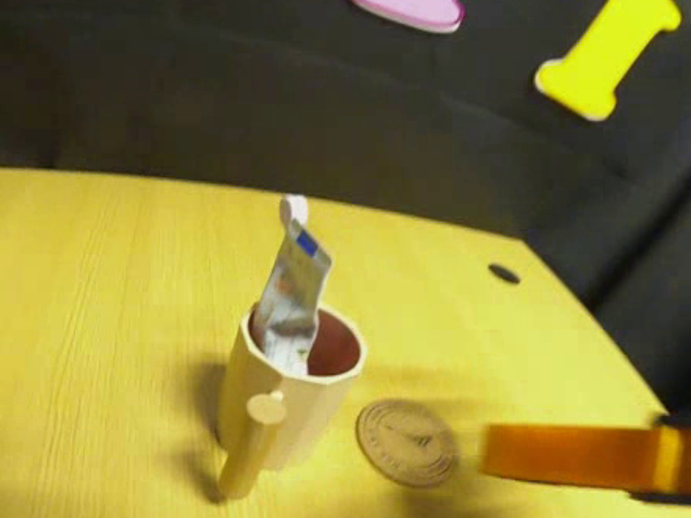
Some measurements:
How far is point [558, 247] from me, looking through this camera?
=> Somewhere near 86.5 cm.
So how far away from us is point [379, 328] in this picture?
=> The depth is 49.6 cm.
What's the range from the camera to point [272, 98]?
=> I'd estimate 56.3 cm.
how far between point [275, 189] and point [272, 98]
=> About 15.0 cm apart.
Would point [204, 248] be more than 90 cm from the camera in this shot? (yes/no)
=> No
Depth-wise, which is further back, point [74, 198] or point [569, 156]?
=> I'd go with point [569, 156].
